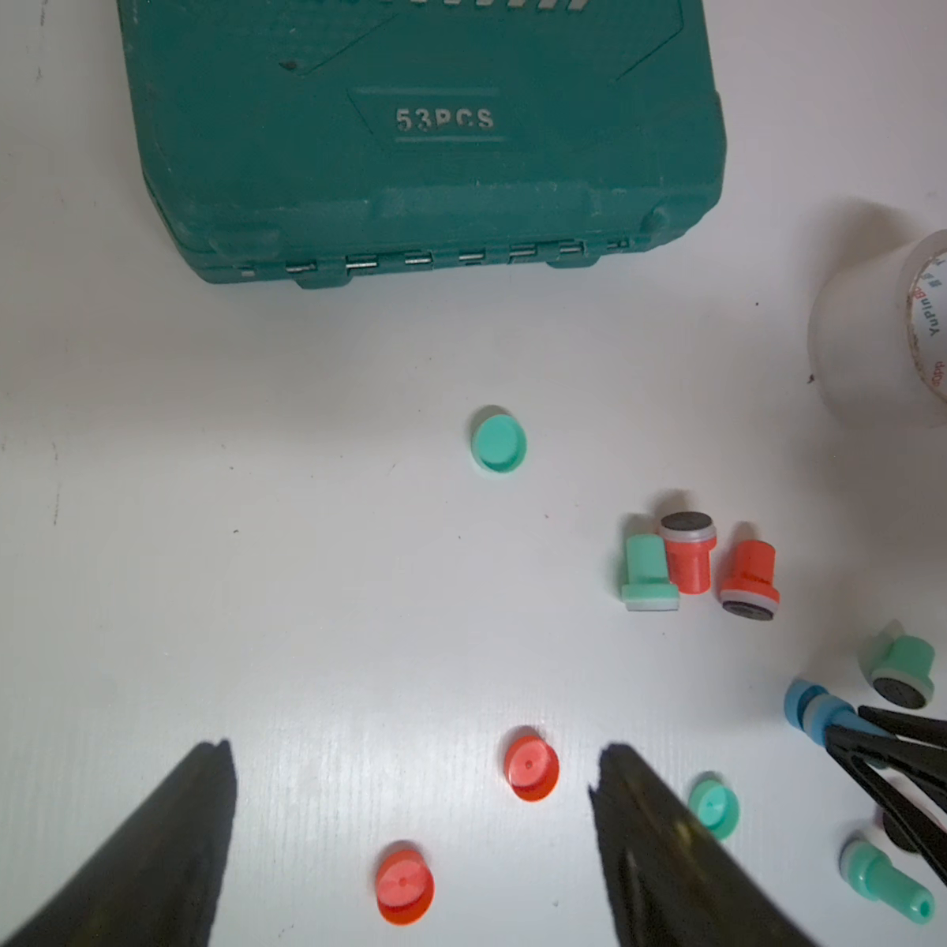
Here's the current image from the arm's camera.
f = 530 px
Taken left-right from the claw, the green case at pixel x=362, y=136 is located 2.0 cm to the left.
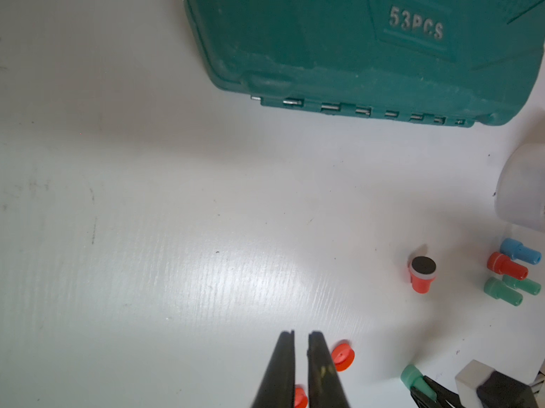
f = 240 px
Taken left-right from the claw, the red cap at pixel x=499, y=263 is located 26.8 cm to the right.
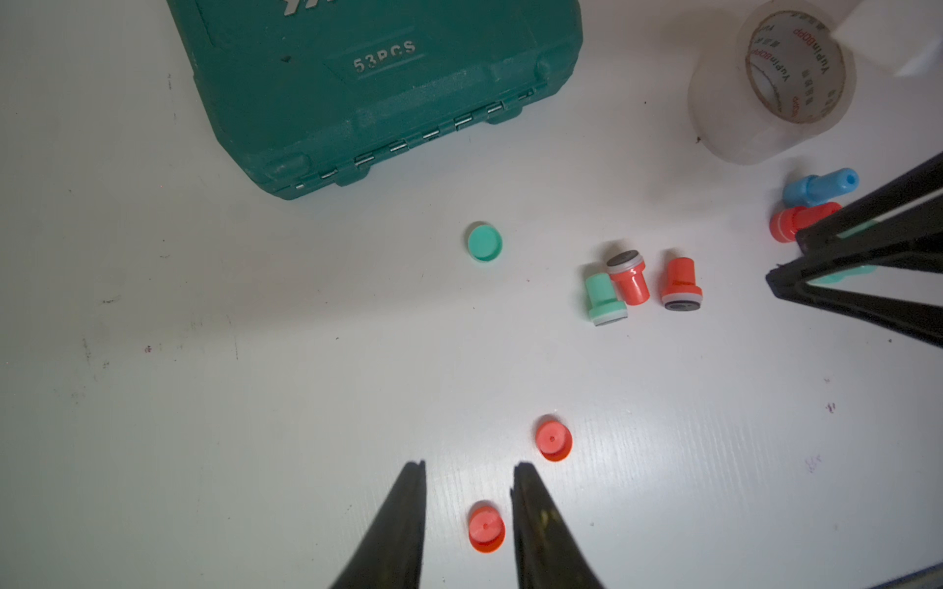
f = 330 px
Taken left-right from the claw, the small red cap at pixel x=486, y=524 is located 1.2 cm to the right.
